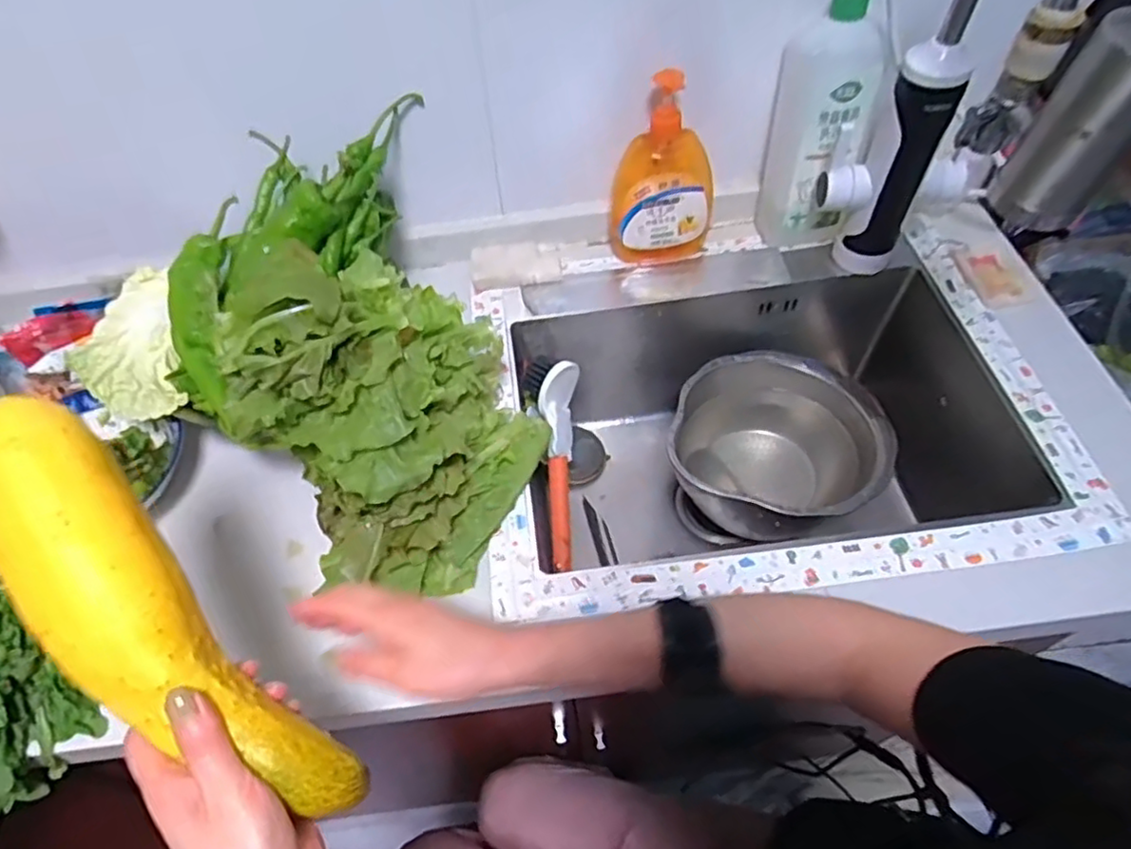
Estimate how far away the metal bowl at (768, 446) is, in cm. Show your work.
Edges: (667, 446), (896, 446)
Physical size across the line of sight ≈ 26.7 cm
Apparent size = 896 − 667 = 229 px
Focal length ≈ 660 px
Depth = focal length × physical size ÷ apparent size = 660 × 26.7 ÷ 229 = 77.0 cm
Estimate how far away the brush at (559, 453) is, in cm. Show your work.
Edges: (562, 360), (553, 569)
Physical size across the line of sight ≈ 22.8 cm
Apparent size = √((562 − 553)² + (569 − 360)²) = 209 px
Depth = focal length × physical size ÷ apparent size = 660 × 22.8 ÷ 209 = 72.0 cm
